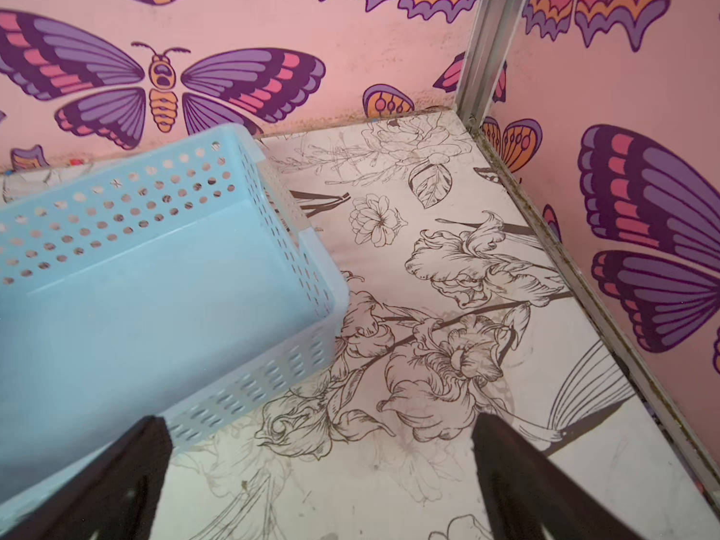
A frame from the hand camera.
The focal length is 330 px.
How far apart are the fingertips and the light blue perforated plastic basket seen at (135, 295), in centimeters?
26.2cm in a straight line.
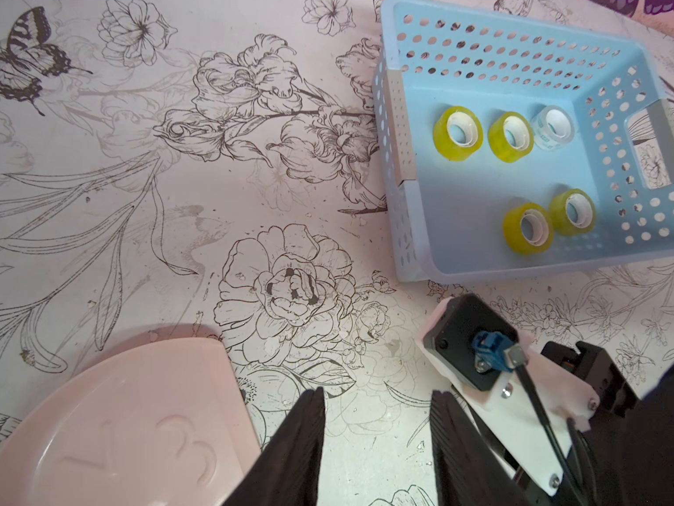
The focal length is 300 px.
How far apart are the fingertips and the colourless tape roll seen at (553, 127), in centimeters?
37.8cm in a straight line.
